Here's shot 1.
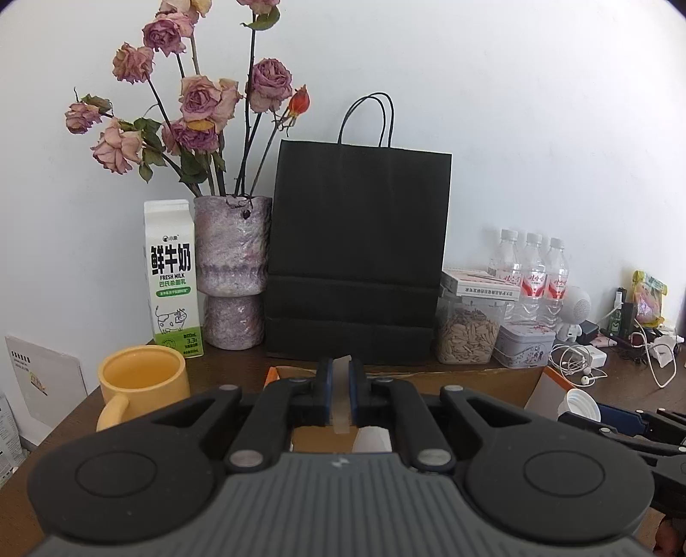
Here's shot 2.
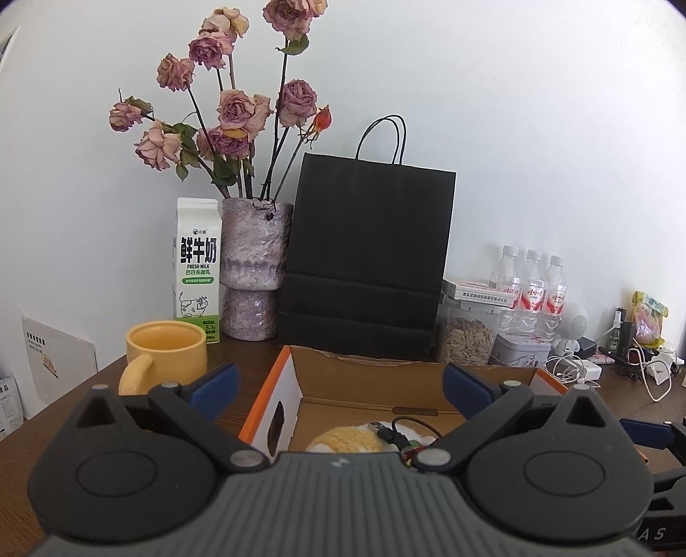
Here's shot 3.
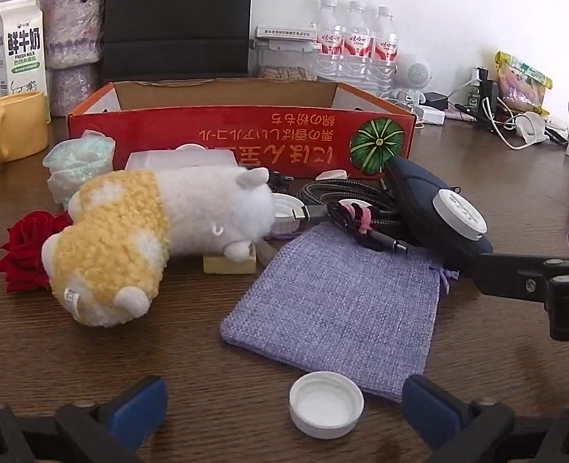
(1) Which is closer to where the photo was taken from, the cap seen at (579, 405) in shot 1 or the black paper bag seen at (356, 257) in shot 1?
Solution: The cap.
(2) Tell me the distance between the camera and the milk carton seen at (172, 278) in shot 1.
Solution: 39.9 centimeters.
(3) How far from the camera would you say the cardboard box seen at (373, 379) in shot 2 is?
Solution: 35.9 centimeters.
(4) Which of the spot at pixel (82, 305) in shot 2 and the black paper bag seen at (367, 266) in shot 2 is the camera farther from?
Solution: The spot at pixel (82, 305) in shot 2.
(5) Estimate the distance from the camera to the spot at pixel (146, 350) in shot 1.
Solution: 29.8 centimeters.
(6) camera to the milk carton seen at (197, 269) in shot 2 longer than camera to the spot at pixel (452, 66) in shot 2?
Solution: No.
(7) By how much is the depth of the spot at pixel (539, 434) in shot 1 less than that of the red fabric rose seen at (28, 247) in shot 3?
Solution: 14.3 centimeters.
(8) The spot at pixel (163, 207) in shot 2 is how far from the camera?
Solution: 60.6 centimeters.
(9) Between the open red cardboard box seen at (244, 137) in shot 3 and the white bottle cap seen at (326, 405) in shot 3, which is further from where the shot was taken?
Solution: The open red cardboard box.
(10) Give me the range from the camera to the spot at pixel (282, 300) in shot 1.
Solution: 46.8 centimeters.
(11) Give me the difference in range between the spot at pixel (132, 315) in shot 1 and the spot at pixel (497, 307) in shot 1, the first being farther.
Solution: 12.5 centimeters.
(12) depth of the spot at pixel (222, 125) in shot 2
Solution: 37.5 centimeters.
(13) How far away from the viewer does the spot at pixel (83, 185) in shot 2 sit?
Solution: 60.2 centimeters.
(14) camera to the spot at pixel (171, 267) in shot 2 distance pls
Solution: 62.7 centimeters.
